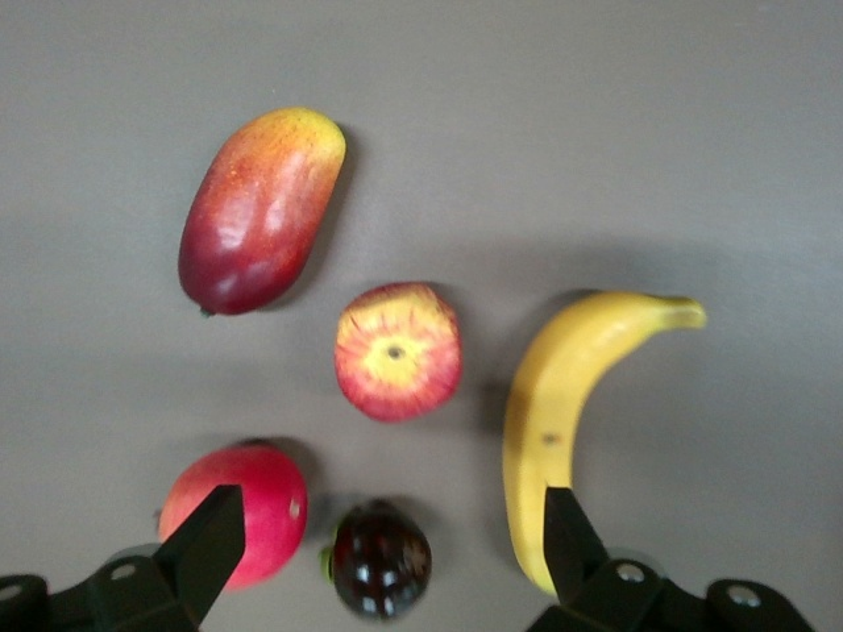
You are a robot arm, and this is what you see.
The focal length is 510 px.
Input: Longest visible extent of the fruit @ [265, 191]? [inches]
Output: 4.5
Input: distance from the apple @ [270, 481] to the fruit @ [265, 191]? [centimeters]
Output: 15.3
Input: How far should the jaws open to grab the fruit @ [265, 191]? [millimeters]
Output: 61
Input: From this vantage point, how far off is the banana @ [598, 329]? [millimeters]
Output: 272
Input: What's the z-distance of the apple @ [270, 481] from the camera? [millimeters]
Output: 277
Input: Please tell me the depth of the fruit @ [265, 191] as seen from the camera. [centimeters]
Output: 25.1
